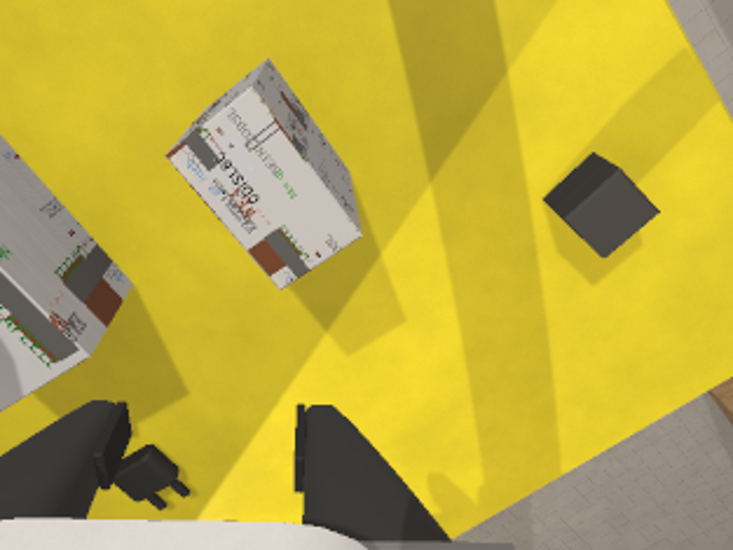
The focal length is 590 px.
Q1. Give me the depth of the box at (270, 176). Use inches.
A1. 8.9

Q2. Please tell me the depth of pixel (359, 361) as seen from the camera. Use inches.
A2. 14.9

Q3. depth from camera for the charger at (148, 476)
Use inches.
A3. 15.1

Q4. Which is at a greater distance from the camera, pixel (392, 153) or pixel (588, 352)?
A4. pixel (588, 352)

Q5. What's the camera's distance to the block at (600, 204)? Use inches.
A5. 12.2

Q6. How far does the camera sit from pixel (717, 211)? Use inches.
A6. 14.0

